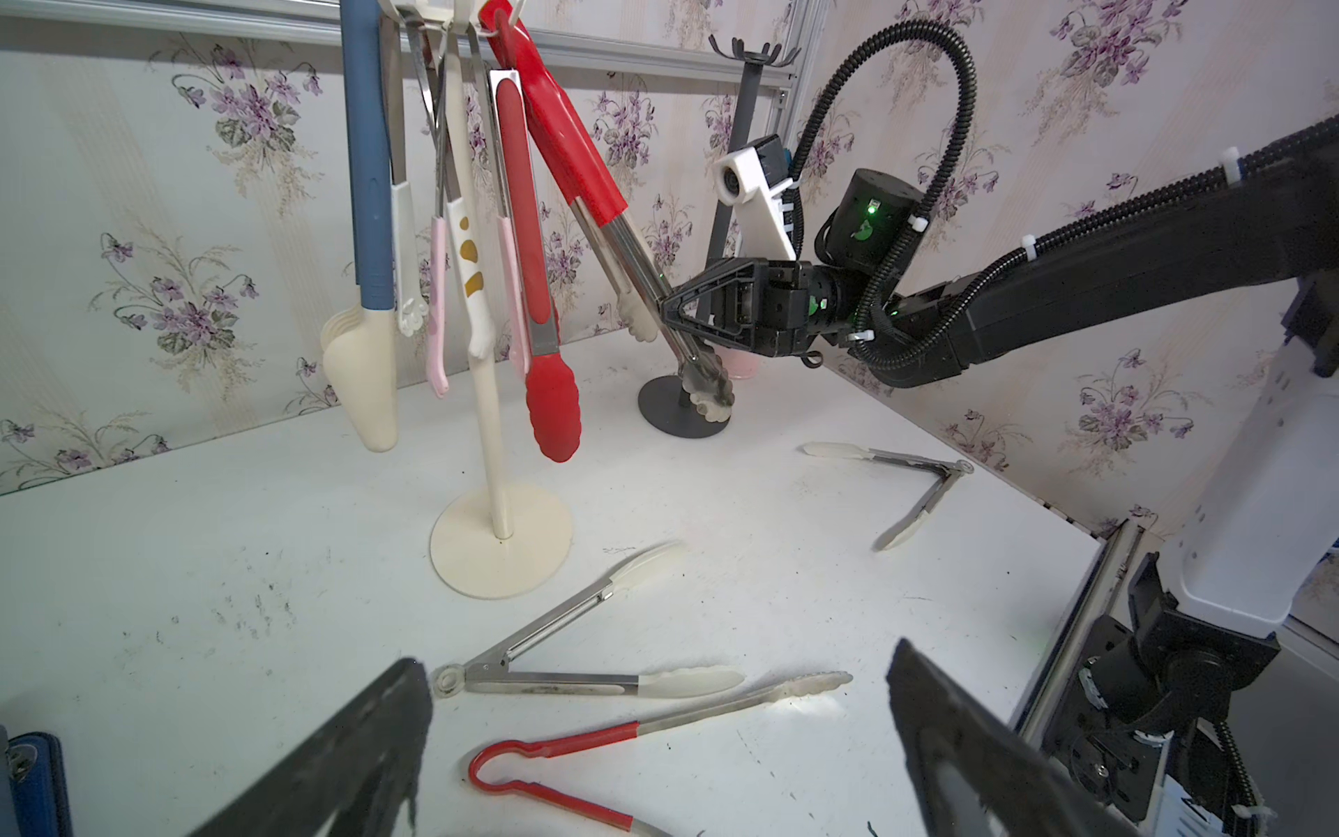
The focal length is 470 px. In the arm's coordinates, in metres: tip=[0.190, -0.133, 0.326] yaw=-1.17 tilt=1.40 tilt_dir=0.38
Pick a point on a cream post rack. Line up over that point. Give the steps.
Cream post rack: at (528, 558)
Going straight down, the gripper lands: below the picture
Offset right in the picture ≈ -0.095 m
Offset up in the picture ≈ 0.250 m
Picture right, in the arm's axes = (cos(yaw), sin(yaw)) = (cos(-1.17), sin(-1.17)) = (0.390, -0.921)
Picture up, in the arm's axes = (-sin(yaw), cos(yaw)) = (0.921, 0.390)
Move = offset right × picture right + offset up × picture up = -0.095 × (0.390, -0.921) + 0.250 × (0.921, 0.390) = (0.193, 0.185) m
New position = tip + move = (0.190, -0.133) + (0.193, 0.185) = (0.383, 0.052) m
Distance to move = √(0.193² + 0.185²) = 0.267 m
Lined up before moving (within 0.02 m)? 0.267 ≥ 0.02, so no
